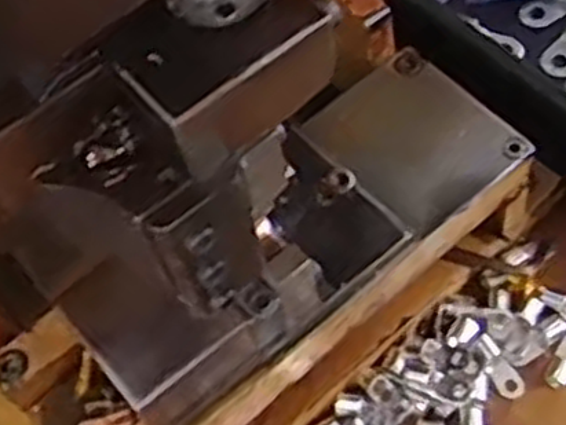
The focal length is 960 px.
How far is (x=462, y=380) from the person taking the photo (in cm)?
45.4

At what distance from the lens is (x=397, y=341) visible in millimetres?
471

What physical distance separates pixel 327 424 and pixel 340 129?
0.14m

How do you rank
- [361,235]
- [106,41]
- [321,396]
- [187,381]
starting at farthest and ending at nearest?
[321,396] > [361,235] > [187,381] > [106,41]

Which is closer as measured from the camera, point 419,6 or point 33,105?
point 33,105

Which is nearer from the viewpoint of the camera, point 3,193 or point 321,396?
point 3,193

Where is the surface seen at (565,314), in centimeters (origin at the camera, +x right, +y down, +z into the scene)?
(14.2, 5.1, 47.5)

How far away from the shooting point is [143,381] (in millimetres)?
357

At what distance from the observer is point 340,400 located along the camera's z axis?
0.46m

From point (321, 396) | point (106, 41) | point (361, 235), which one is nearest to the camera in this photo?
point (106, 41)

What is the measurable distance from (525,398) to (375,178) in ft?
0.44

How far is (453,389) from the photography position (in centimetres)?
45.3

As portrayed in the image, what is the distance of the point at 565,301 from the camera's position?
1.558 ft

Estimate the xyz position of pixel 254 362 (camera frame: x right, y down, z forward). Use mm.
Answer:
(-11, 59, 386)

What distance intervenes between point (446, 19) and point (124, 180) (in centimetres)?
27.1

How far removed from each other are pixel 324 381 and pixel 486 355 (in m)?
0.08

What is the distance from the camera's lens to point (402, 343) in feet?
1.54

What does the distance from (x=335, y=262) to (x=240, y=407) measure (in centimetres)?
7.0

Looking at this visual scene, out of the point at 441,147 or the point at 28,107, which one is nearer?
the point at 28,107

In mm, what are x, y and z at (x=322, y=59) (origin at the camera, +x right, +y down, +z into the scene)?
(12, -45, 277)

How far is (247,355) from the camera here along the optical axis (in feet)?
1.24

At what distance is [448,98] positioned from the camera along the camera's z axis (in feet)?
1.47

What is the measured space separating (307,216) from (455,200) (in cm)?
6.7
